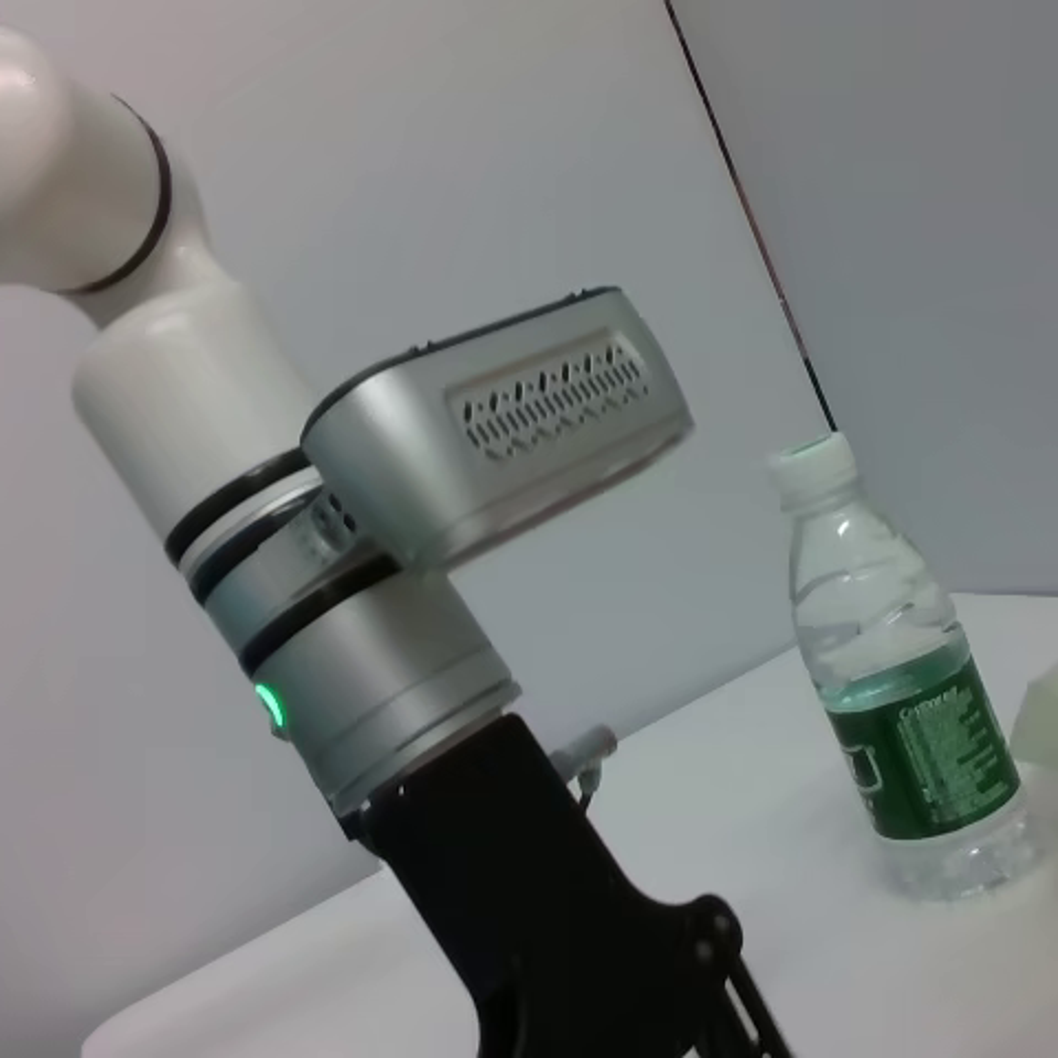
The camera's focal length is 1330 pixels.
Prompt: How long is the bottle at its longest point? Report lengths in meters. Tell me briefly.
Response: Around 0.181 metres, longest side.

Prompt: Compute the depth of the bottle in camera coordinates. Report lengths in meters. Tell me briefly.
Response: Estimated at 0.489 metres.

Prompt: What's the actual width across the bottle? Report lengths in meters. Answer in a sentence.
Response: It's about 0.057 metres across.

